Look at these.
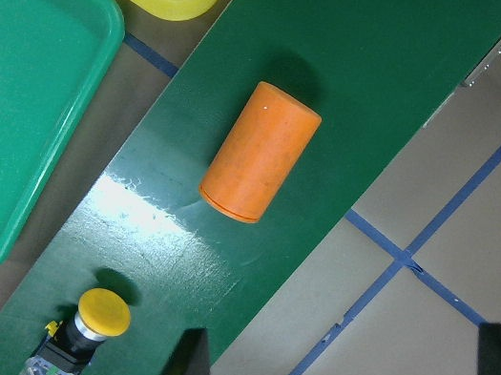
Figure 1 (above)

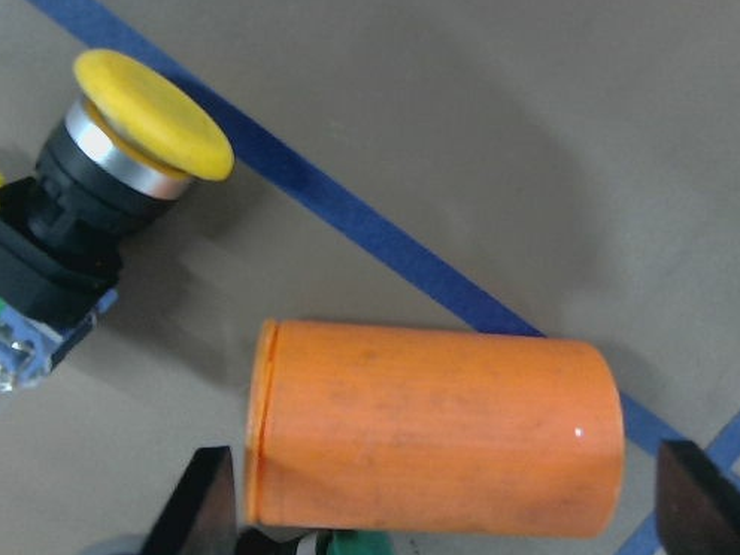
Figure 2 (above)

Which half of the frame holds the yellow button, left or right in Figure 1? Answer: Left
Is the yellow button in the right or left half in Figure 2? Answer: Left
